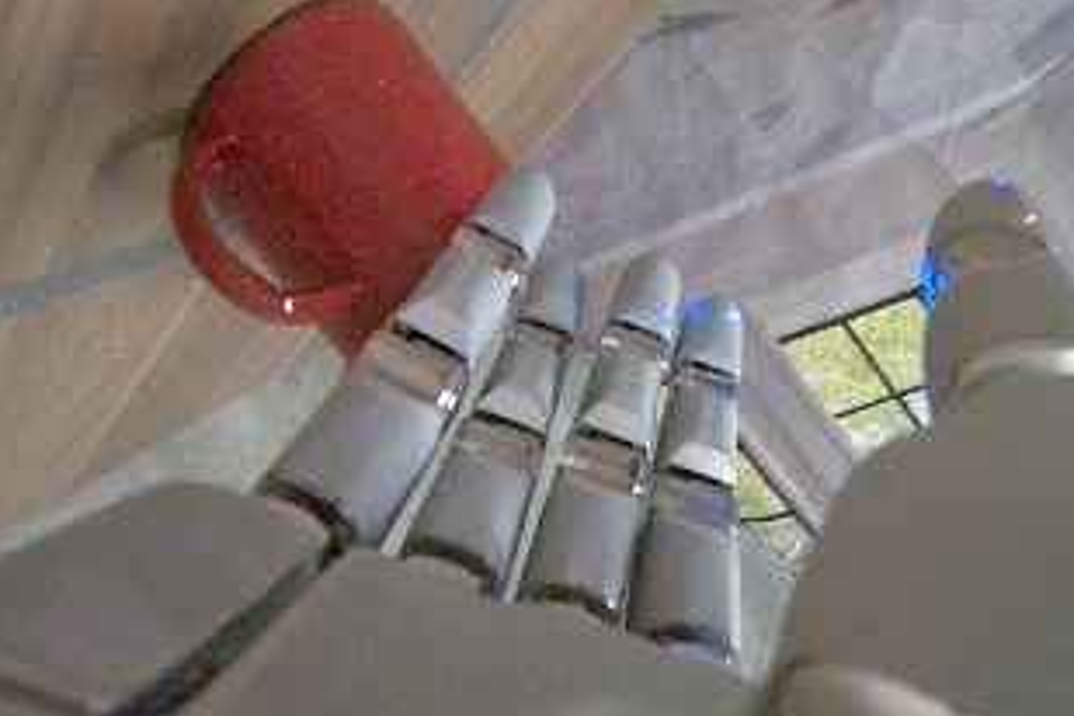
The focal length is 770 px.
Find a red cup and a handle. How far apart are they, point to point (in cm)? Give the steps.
Red cup: at (342, 161), depth ~ 20.9 cm
Handle: at (279, 307), depth ~ 20.2 cm
Gap in the image plane ~ 4.0 cm
Depth gap = 20.9 - 20.2 = 0.7 cm
Distance = sqrt(gap in the image plane**2 + depth gap**2) = sqrt(4.0**2 + 0.7**2) = 4.1 cm
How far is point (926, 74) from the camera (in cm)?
49.9
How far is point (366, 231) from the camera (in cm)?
20.9
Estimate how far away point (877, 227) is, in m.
0.549
